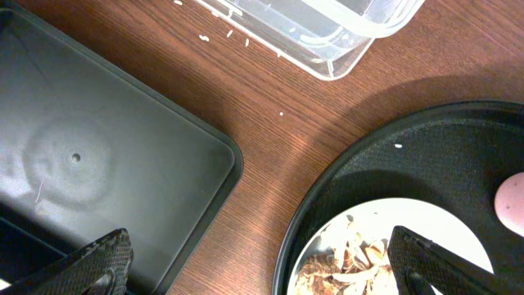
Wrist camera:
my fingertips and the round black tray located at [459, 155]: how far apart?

0.243 meters

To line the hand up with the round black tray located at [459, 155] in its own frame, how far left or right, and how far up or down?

right by 0.186 meters; down by 0.043 meters

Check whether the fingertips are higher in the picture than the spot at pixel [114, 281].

yes

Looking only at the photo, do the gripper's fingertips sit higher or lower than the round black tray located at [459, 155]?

lower

